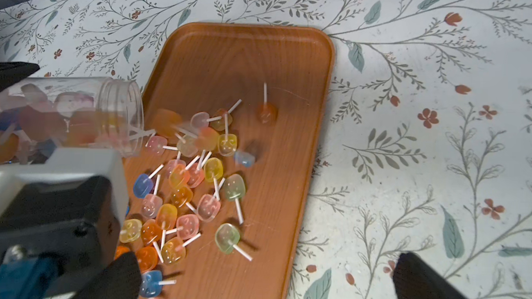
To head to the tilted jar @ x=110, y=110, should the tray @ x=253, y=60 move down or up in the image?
down
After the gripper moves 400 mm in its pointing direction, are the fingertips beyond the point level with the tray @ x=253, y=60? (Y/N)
Y
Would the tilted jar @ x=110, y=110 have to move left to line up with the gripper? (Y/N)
N
